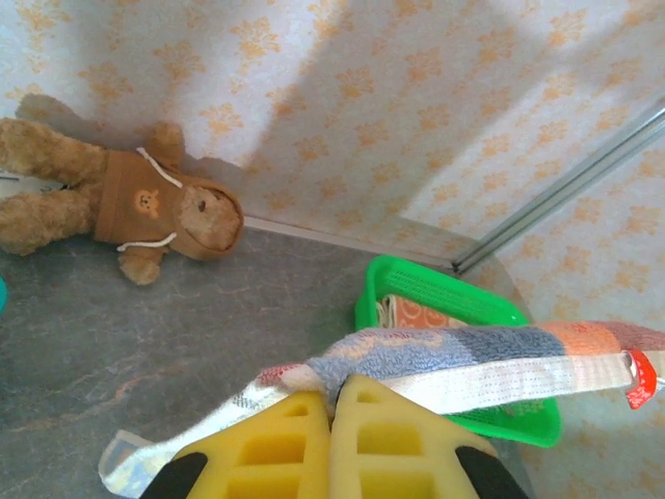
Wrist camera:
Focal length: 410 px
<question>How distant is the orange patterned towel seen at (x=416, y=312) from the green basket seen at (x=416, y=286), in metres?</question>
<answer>Around 0.045 metres.</answer>
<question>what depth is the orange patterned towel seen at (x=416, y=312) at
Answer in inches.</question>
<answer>About 28.2 inches.</answer>
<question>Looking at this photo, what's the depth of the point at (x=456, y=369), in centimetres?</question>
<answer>The depth is 11.6 centimetres.</answer>
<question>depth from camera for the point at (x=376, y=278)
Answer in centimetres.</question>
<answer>The camera is 68.1 centimetres from the point at (x=376, y=278).</answer>
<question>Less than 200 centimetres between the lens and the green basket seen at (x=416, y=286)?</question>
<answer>Yes.</answer>
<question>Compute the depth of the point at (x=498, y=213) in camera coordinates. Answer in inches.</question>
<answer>It's roughly 33.4 inches from the lens.</answer>
